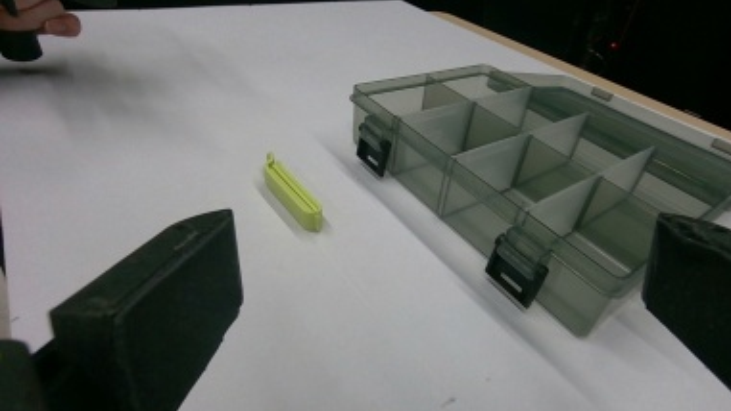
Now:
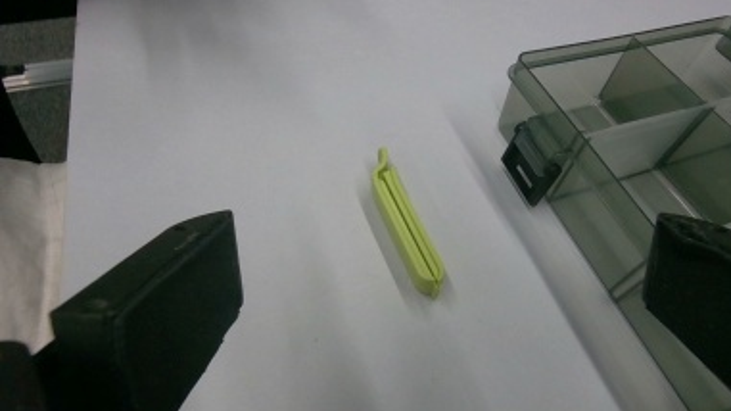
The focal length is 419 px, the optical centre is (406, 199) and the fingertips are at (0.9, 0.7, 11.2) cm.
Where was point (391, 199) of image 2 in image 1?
[279, 177]
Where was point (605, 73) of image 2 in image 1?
[419, 99]
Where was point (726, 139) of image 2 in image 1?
[502, 130]
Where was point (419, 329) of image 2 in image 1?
[309, 250]
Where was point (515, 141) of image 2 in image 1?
[360, 136]
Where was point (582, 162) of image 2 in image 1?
[403, 135]
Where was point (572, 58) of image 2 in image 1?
[392, 89]
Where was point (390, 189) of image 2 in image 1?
[278, 172]
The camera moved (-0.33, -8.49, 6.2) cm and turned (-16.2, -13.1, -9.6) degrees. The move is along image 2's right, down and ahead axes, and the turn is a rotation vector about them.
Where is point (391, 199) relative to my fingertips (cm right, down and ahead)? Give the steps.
Same point in image 1: (279, 177)
Lens distortion: small
Without the rotation = (279, 177) rotated by (16.2, 13.1, 9.6) degrees = (390, 43)
Parallax in y = 43 − 199 = -156 px
Pixels from centre = 43 − 199 = -156 px
Depth = (focal length × move down − pixels from centre × move ahead) / parallax = (419 × (-8.49) − (-156) × 6.2) / (-156) = (-3557.31 − (-967.2)) / (-156) = -2590.11 / (-156) = 16.6 cm
Right of the camera = (x − centre x) × depth / focal length = (391 − 406) × 16.6 / 419 = -0.6 cm
Down from the camera = (y − centre y) × depth / focal length = (199 − 199) × 16.6 / 419 = 0.0 cm
From the fingertips = (right, down, depth) − fingertips = (-0.6, 0.0, 16.6) − (0.9, 0.7, 11.2) = (-1.5, -0.7, 5.4) cm
Between the fingers? no
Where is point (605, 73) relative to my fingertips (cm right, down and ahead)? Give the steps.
Same point in image 1: (419, 99)
Lens distortion: small
Without the rotation = (419, 99) rotated by (16.2, 13.1, 9.6) degrees = (556, -33)
Parallax in y = -33 − 73 = -106 px
Pixels from centre = -33 − 199 = -232 px
Depth = (focal length × move down − pixels from centre × move ahead) / parallax = (419 × (-8.49) − (-232) × 6.2) / (-106) = (-3557.31 − (-1438.4)) / (-106) = -2118.91 / (-106) = 20.0 cm
Right of the camera = (x − centre x) × depth / focal length = (605 − 406) × 20.0 / 419 = 9.5 cm
Down from the camera = (y − centre y) × depth / focal length = (73 − 199) × 20.0 / 419 = -6.0 cm
From the fingertips = (right, down, depth) − fingertips = (9.5, -6.0, 20.0) − (0.9, 0.7, 11.2) = (8.6, -6.7, 8.8) cm
Between the fingers? no
